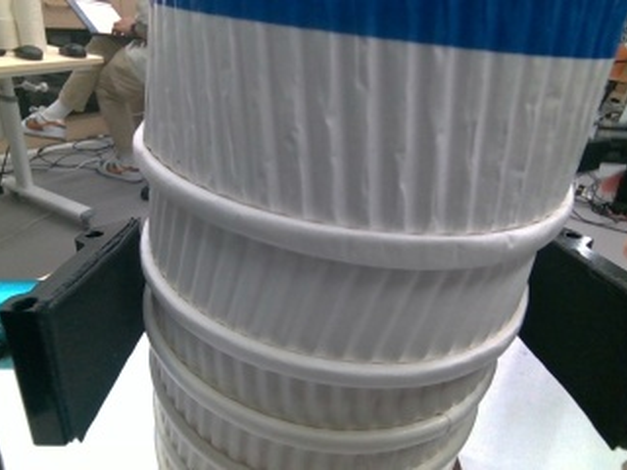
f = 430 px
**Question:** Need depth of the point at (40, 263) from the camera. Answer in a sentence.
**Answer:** The depth of the point at (40, 263) is 1362 mm.

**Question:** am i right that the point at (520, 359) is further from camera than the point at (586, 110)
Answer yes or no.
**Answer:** yes

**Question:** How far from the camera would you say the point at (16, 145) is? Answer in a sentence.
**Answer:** The photo places the point at (16, 145) at a depth of 1607 mm.

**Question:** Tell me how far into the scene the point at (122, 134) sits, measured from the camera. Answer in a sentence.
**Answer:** The point at (122, 134) appears at a camera distance of 1972 mm.

